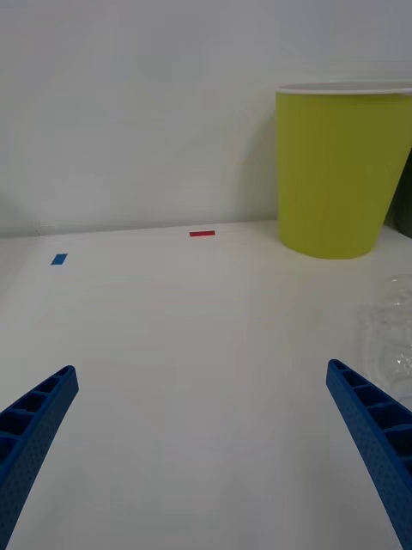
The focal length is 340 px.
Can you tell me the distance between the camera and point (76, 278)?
0.498m

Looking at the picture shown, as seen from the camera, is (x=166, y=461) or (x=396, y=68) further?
(x=396, y=68)

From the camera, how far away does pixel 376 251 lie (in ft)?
1.745

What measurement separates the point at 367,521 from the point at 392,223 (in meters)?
0.522

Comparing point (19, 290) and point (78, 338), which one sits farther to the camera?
point (19, 290)

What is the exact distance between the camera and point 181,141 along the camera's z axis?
1.882ft

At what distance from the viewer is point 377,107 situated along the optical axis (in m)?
0.382

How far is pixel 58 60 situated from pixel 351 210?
48.5 centimetres

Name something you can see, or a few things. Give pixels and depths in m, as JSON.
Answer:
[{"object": "light green bin", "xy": [340, 168], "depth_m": 0.435}, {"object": "PET bottle", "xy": [390, 331], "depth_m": 0.369}]

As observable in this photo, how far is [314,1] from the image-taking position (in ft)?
1.591

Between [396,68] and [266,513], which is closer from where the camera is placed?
[266,513]

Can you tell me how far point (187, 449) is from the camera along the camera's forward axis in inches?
10.53

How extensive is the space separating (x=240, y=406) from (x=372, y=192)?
0.339 m

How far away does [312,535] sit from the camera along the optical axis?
8.52 inches

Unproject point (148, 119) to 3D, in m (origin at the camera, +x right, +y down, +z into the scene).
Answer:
(-0.092, -0.258, 0.553)

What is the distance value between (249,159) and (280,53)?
0.163 meters

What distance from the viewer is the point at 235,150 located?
1.929ft

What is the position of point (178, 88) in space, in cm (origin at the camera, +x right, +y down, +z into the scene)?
(-4.2, -29.8, 53.2)
